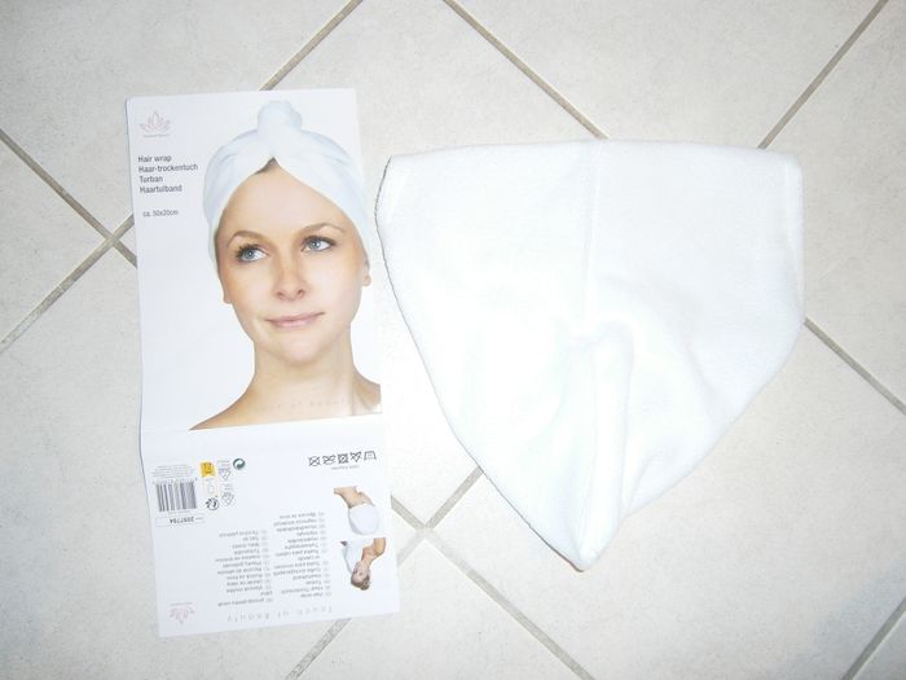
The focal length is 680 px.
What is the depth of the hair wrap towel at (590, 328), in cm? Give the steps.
Edges: (382, 258), (804, 258)
Physical span ≈ 31.7 cm
Span in pixels = 804 - 382 = 422 px
Distance from the camera = focal length × physical span / span in pixels = 680 × 31.7 / 422 = 51.1 cm
